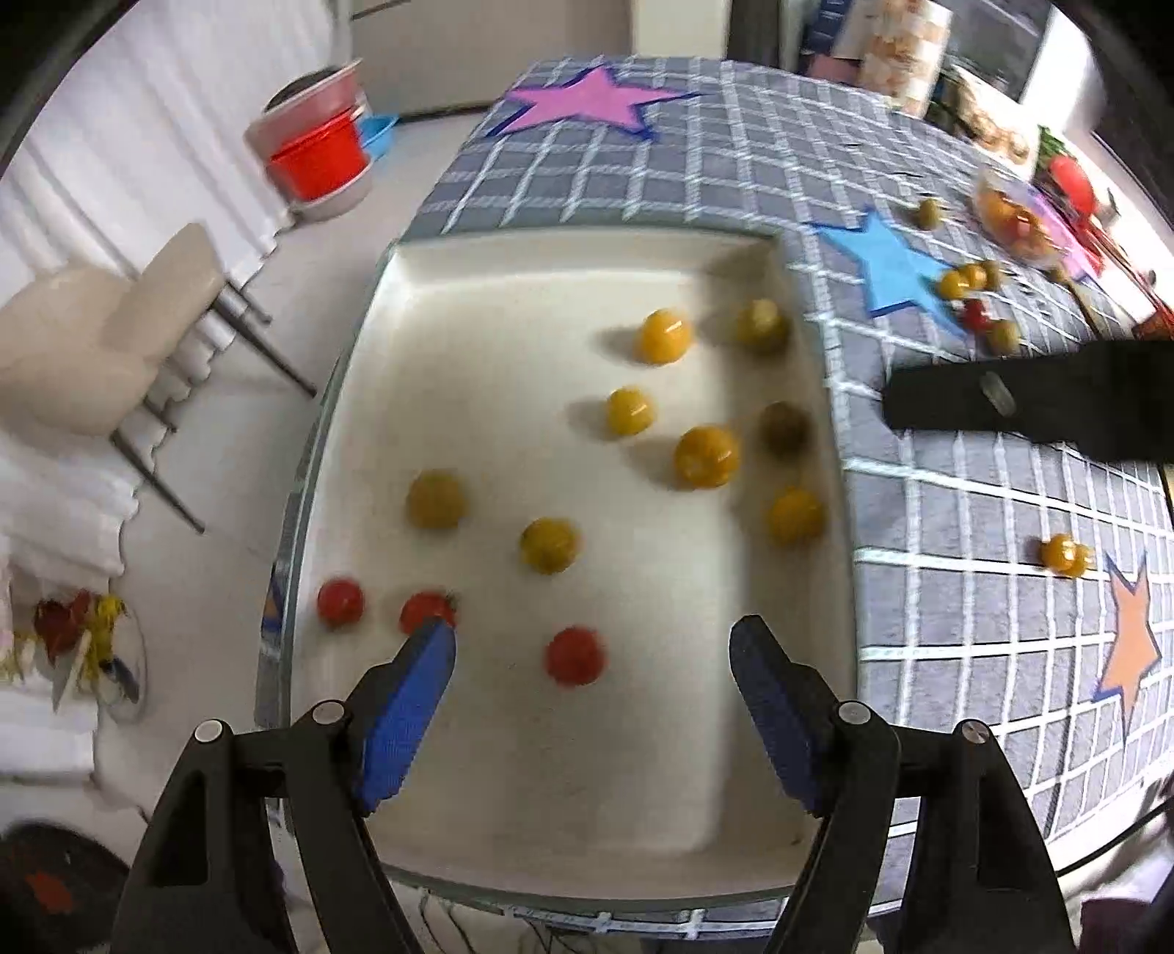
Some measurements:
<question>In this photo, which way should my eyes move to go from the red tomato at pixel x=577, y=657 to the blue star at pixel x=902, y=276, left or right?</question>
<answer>right</answer>
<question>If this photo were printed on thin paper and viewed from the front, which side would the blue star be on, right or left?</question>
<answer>right</answer>
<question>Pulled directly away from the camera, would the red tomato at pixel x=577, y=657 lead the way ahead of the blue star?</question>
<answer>no</answer>
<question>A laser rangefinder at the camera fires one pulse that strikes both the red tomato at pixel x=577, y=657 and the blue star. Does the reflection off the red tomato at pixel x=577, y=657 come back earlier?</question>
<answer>yes</answer>
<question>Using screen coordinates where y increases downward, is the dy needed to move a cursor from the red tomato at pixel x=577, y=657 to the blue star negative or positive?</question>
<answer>negative</answer>
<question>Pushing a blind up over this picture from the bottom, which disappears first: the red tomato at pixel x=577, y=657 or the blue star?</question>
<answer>the red tomato</answer>
